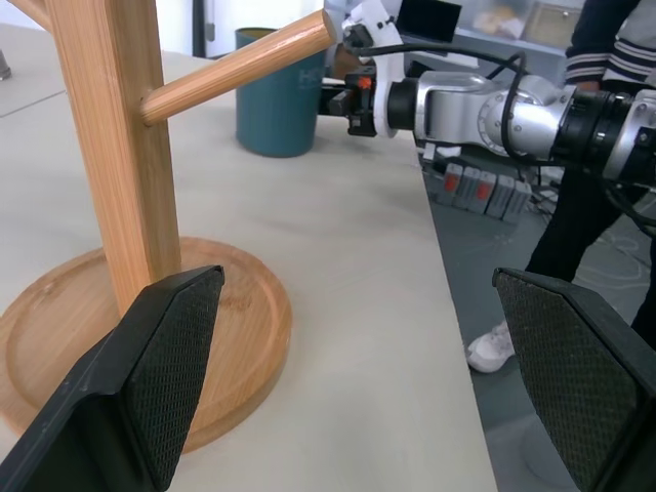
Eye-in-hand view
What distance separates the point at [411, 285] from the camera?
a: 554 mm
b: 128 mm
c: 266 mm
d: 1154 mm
c: 266 mm
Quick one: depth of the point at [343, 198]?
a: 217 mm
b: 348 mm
b: 348 mm
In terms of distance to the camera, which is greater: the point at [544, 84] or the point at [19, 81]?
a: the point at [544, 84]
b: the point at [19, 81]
b: the point at [19, 81]
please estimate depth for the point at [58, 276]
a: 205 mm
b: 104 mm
a: 205 mm
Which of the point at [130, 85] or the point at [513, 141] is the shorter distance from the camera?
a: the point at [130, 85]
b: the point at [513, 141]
a: the point at [130, 85]
